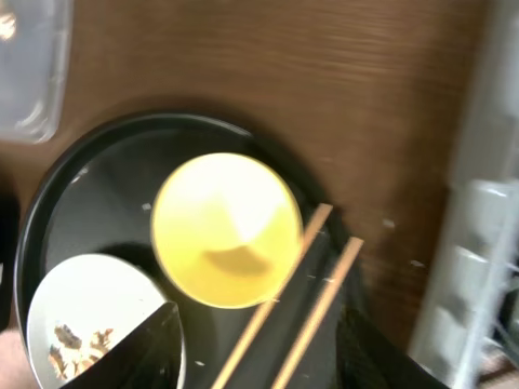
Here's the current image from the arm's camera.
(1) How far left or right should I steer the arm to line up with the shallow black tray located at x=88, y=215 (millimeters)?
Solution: 177 mm left
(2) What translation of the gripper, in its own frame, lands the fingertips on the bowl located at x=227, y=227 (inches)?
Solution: 0.9 in left, then 3.4 in down, then 7.9 in forward
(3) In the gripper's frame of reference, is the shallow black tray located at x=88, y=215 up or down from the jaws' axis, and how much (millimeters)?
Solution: 105 mm down
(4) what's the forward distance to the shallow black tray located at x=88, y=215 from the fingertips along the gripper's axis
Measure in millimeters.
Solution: 256 mm
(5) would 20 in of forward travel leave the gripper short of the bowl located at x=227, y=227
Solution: no
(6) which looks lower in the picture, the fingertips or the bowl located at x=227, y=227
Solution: the fingertips
